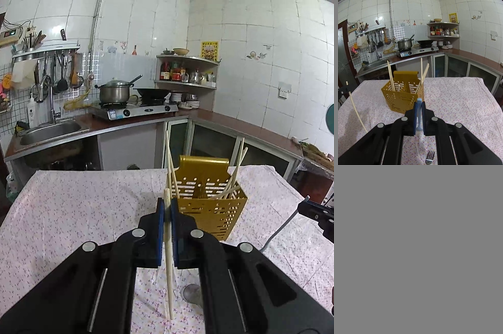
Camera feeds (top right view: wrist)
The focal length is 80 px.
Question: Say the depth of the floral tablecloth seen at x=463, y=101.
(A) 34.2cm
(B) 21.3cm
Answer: (A) 34.2cm

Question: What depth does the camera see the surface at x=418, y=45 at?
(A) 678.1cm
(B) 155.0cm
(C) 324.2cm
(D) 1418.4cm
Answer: (B) 155.0cm

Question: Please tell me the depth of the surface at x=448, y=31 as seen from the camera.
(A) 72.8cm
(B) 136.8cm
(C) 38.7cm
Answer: (B) 136.8cm

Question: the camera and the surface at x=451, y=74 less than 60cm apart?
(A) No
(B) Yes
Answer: (A) No

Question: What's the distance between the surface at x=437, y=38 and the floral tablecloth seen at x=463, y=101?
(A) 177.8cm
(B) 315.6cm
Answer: (A) 177.8cm

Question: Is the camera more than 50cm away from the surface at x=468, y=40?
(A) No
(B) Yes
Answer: (B) Yes

